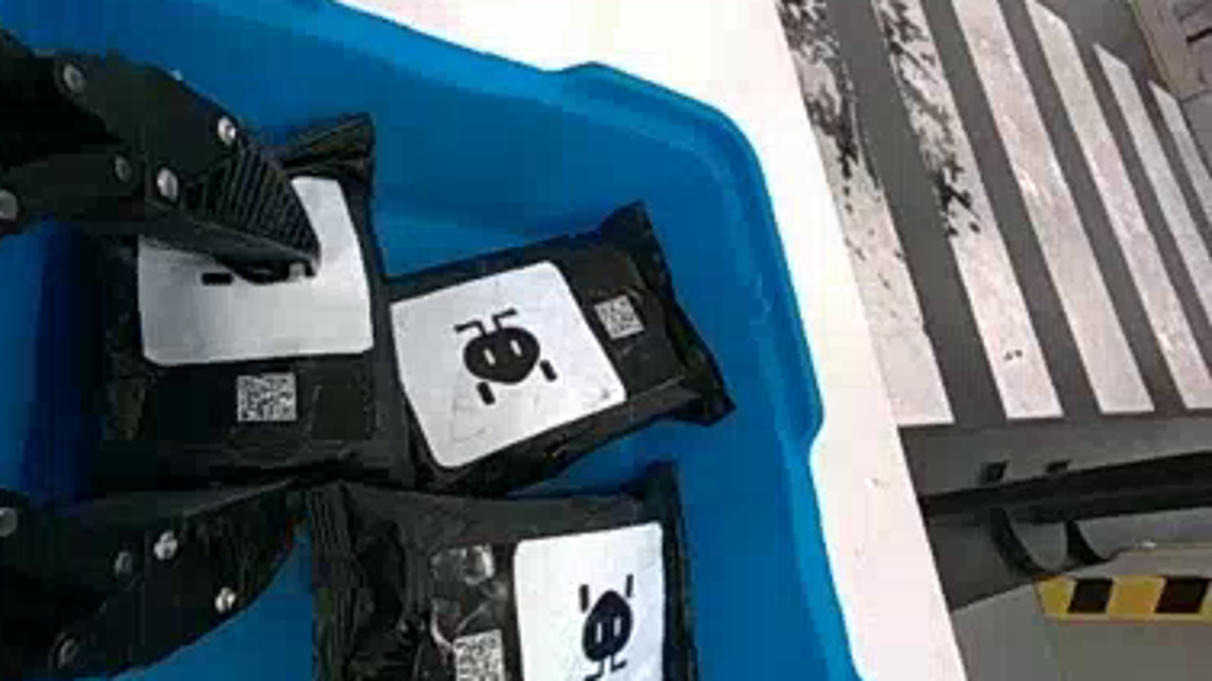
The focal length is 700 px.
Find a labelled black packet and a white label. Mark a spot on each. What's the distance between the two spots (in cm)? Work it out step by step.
Labelled black packet: pixel (249, 371), depth: about 16.6 cm
White label: pixel (503, 364), depth: about 20.7 cm
Gap across the image: about 5.8 cm
Depth gap = 20.7 - 16.6 = 4.1 cm
Distance = sqrt(gap across the image^2 + depth gap^2) = sqrt(5.8^2 + 4.1^2) = 7.1 cm
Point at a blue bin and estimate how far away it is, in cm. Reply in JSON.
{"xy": [522, 146], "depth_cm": 23.4}
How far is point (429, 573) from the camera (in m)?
0.166
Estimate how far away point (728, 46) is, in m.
0.418
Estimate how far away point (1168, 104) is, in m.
4.693
